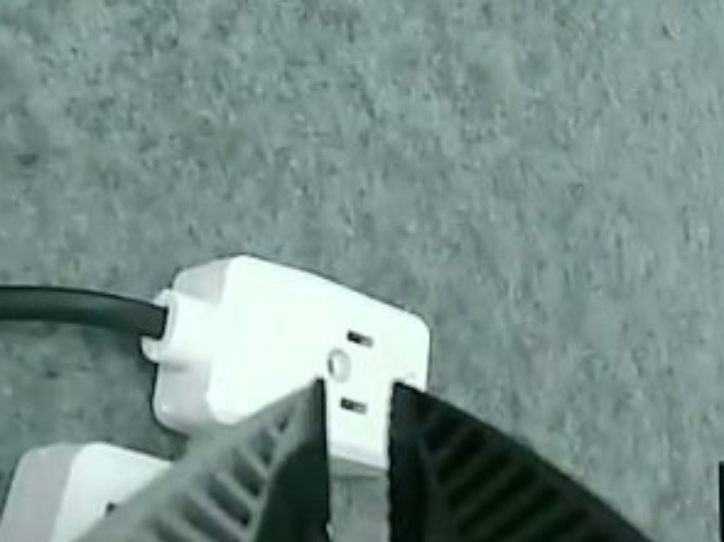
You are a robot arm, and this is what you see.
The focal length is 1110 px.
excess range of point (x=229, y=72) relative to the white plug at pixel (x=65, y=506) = 39 millimeters
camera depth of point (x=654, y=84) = 276 millimeters
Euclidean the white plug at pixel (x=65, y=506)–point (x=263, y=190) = 63 millimeters
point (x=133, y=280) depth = 158 millimeters
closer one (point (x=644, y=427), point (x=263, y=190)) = point (x=263, y=190)
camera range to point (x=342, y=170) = 189 millimeters
